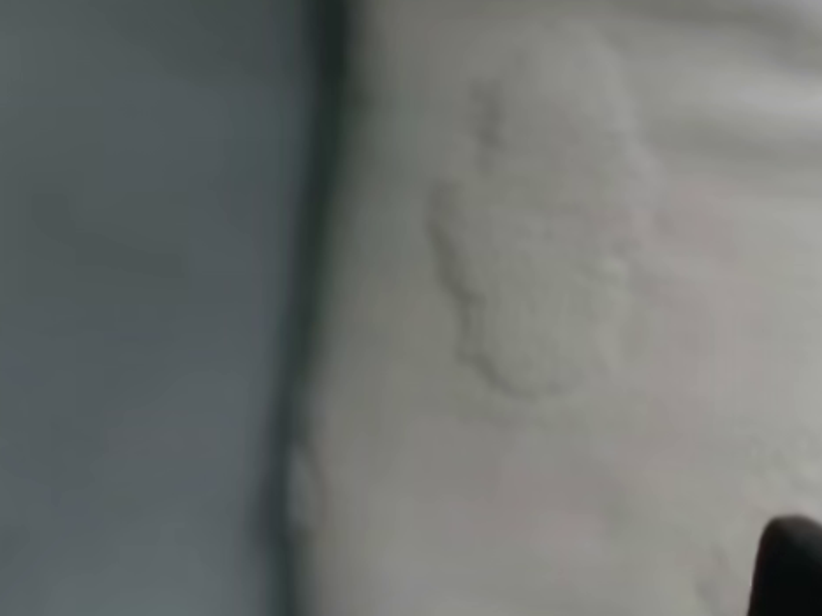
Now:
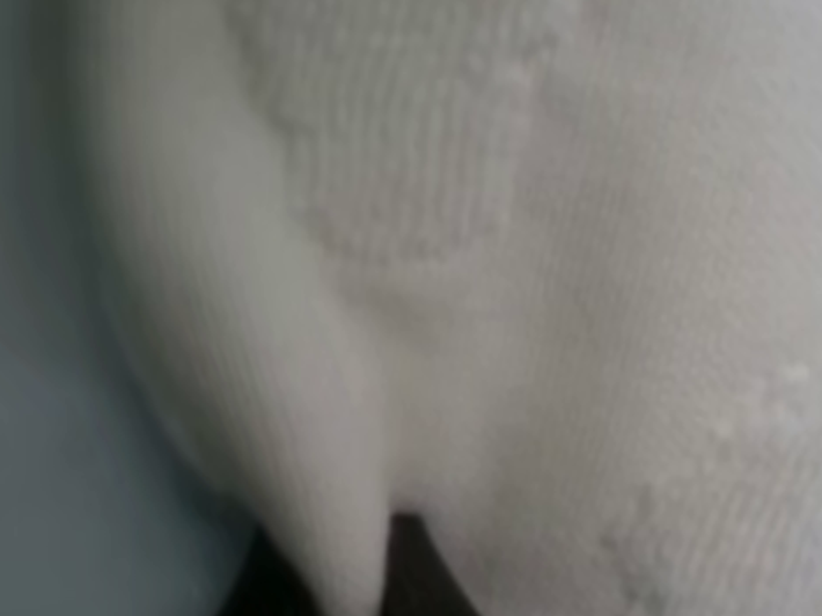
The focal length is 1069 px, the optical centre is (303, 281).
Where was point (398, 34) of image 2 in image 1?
[424, 188]
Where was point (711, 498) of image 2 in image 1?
[605, 519]
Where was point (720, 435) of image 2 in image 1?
[613, 475]
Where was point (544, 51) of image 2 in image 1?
[513, 210]
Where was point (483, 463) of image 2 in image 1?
[453, 480]
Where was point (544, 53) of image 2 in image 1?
[513, 211]
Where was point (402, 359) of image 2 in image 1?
[406, 400]
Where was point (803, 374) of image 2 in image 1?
[670, 439]
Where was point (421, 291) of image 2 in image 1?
[423, 354]
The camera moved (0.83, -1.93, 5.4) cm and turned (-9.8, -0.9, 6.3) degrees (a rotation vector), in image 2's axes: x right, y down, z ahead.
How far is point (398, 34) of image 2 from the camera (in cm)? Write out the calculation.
Same point in image 1: (424, 188)
Lens distortion: small
Without the rotation = (424, 188) rotated by (9.8, 0.9, -6.3) degrees = (424, -15)
Parallax in y = -15 - 34 = -49 px
Pixels from centre = -15 - 281 = -296 px
Depth = (focal length × move down - pixels from centre × move ahead) / parallax = (1069 × (-1.93) - (-296) × 5.4) / (-49) = (-2063.17 - (-1598.4)) / (-49) = -464.77 / (-49) = 9.5 cm
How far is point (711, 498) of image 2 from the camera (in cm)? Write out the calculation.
Same point in image 1: (605, 519)
Lens distortion: small
Without the rotation = (605, 519) rotated by (9.8, 0.9, -6.3) degrees = (631, 299)
Parallax in y = 299 - 498 = -199 px
Pixels from centre = 299 - 281 = 18 px
Depth = (focal length × move down - pixels from centre × move ahead) / parallax = (1069 × (-1.93) - 18 × 5.4) / (-199) = (-2063.17 - 97.2) / (-199) = -2160.37 / (-199) = 10.9 cm
